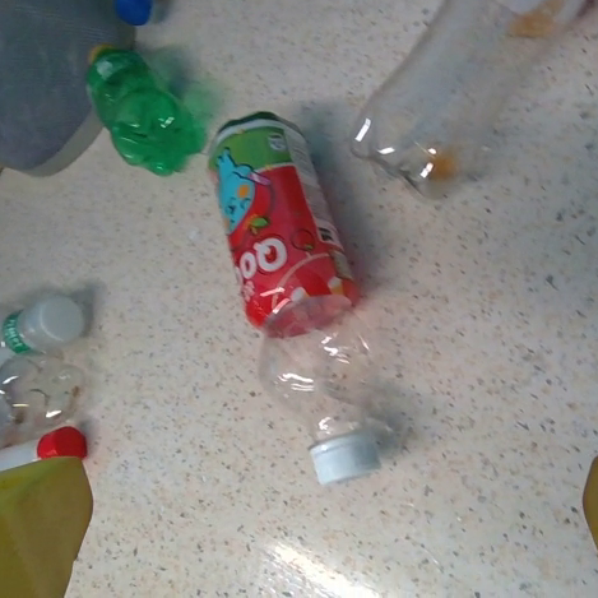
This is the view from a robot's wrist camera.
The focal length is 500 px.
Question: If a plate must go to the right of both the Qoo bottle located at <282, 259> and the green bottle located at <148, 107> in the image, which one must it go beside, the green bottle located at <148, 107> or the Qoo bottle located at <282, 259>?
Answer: the Qoo bottle

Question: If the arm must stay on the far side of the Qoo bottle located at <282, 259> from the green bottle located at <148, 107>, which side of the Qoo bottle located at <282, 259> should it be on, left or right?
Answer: right

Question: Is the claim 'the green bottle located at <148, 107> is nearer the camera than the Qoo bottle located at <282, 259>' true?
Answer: no

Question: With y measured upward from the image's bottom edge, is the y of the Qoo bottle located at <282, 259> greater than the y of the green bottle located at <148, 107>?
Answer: no

